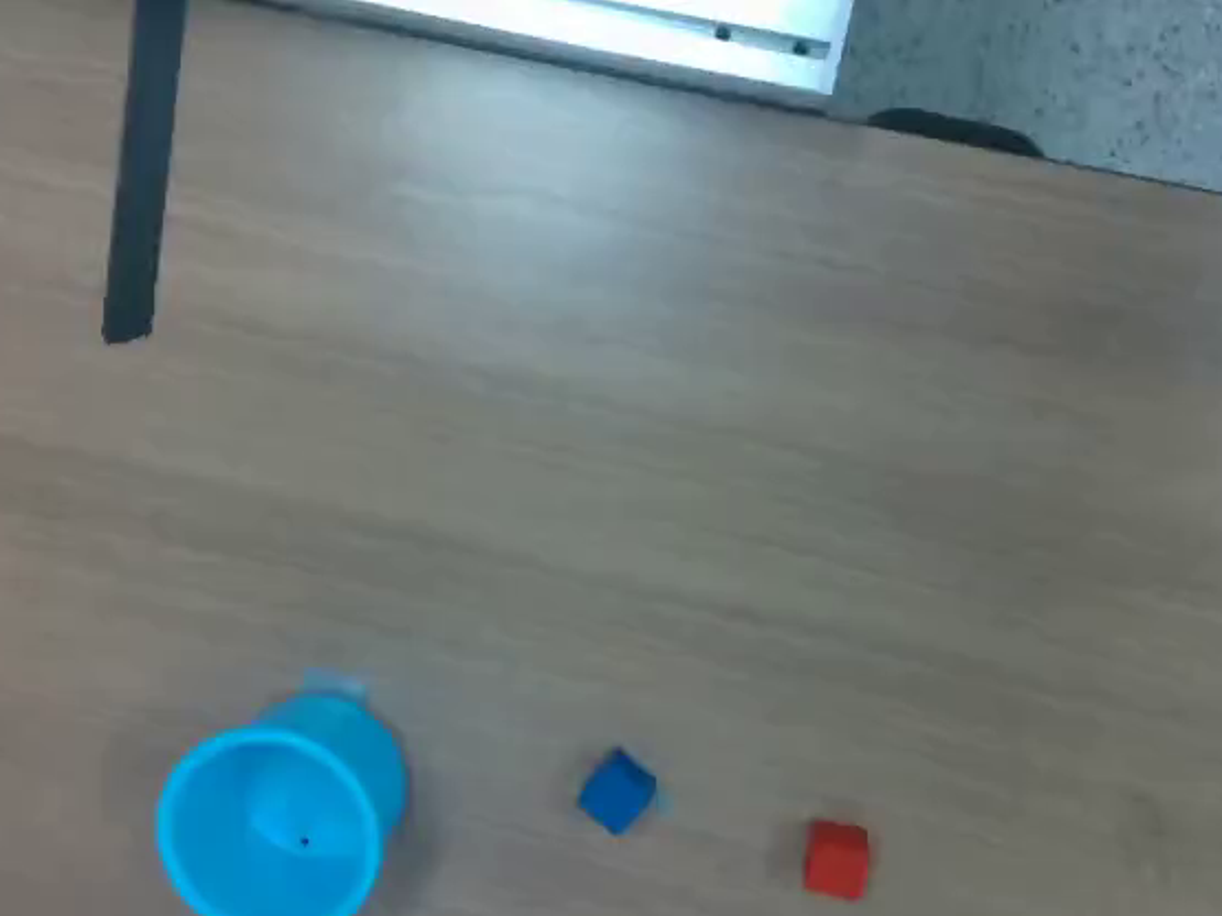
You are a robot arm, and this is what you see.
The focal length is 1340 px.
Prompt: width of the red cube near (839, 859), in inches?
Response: around 1.1 in

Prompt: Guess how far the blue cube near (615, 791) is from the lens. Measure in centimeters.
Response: around 61.0 cm

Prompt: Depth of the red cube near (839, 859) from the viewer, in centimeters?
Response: around 60.2 cm

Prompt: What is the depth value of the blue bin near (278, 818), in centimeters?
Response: around 65.3 cm

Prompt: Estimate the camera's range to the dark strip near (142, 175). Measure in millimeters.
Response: around 605 mm

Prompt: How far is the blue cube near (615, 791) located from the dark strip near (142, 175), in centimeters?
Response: around 34.8 cm

